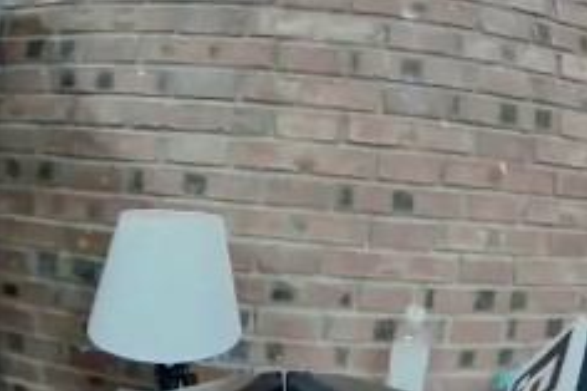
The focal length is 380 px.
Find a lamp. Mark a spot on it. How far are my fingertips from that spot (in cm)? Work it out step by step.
Where the fingertips would meet: pixel (309, 365), depth ≈ 11.0 cm
Lamp: pixel (165, 307), depth ≈ 43.7 cm
Forward = object depth - fingertip depth = 43.7 - 11.0 = 32.7 cm
Right of the fingertips ≈ -15.1 cm
Down from the fingertips ≈ 8.8 cm
Straight-line distance = √(forward² + right² + down²) = √(32.7² + (-15.1)² + 8.8²) = 37.1 cm
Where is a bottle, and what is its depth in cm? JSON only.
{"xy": [409, 354], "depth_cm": 59.6}
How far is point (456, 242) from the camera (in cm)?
64.4
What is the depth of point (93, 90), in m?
0.628
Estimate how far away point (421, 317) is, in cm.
59.8
